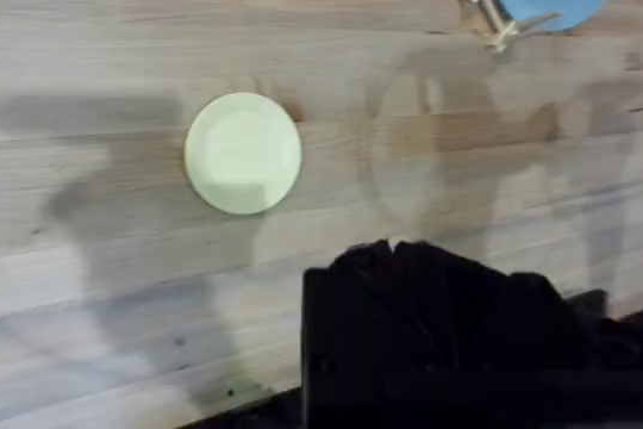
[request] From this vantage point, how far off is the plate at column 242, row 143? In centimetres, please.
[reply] Roughly 41.8 centimetres.
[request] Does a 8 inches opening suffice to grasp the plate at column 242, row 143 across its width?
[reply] Yes.
